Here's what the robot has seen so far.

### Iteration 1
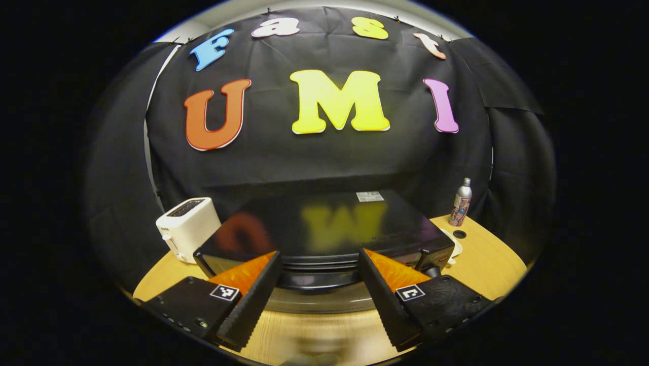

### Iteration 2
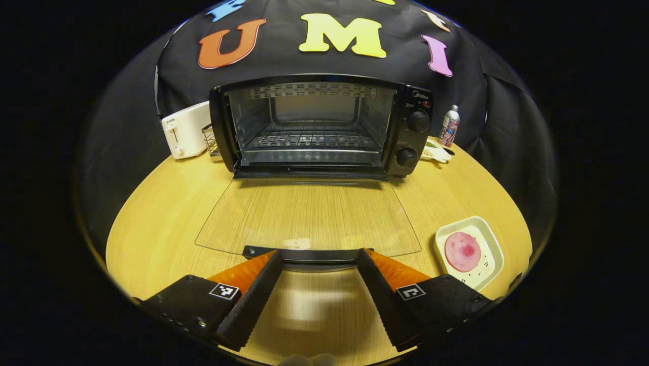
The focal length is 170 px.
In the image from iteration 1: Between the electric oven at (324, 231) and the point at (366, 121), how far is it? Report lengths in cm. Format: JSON {"value_cm": 44.7}
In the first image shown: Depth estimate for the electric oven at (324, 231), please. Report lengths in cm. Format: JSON {"value_cm": 18.9}
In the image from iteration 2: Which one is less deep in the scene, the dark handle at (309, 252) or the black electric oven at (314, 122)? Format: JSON {"value": "dark handle"}
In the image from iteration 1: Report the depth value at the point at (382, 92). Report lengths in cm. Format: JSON {"value_cm": 46.4}
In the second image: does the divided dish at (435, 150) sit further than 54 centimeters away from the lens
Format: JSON {"value": false}
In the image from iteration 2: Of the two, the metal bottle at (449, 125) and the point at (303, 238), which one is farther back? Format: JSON {"value": "metal bottle at (449, 125)"}
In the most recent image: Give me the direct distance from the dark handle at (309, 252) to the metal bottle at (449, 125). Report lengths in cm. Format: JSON {"value_cm": 59.8}
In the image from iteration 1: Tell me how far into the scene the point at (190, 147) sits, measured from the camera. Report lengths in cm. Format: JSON {"value_cm": 43.6}
